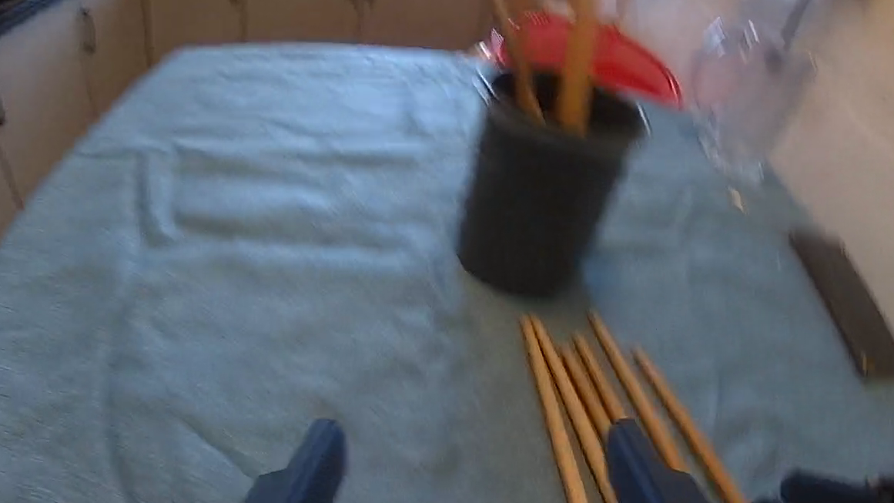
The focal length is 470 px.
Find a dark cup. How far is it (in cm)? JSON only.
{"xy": [542, 181], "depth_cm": 19.8}
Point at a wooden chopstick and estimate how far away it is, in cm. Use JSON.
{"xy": [559, 442], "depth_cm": 19.4}
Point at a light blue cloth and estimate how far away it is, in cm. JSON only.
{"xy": [239, 265], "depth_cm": 22.6}
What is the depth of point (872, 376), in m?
0.27
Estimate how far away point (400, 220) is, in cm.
27.2
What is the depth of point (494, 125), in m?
0.19
